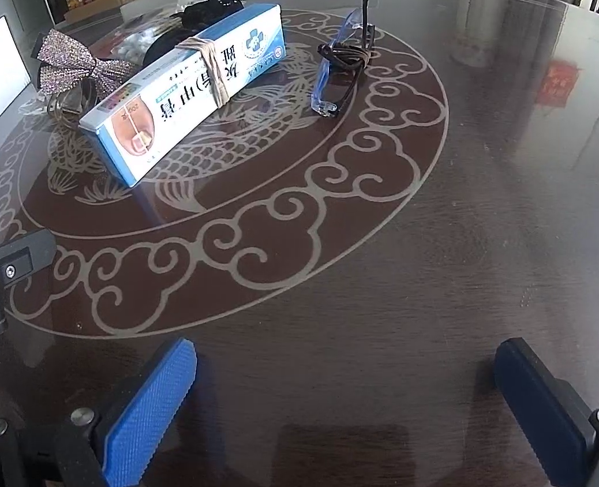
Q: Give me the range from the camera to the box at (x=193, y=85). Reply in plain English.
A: From where the picture was taken, the box at (x=193, y=85) is about 19.4 cm away.
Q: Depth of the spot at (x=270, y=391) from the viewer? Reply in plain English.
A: In camera coordinates, the spot at (x=270, y=391) has a depth of 12.2 cm.
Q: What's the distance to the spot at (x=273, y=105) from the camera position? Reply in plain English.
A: The depth of the spot at (x=273, y=105) is 21.9 cm.
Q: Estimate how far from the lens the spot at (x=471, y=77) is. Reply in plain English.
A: Looking through the camera, the spot at (x=471, y=77) is about 22.6 cm away.
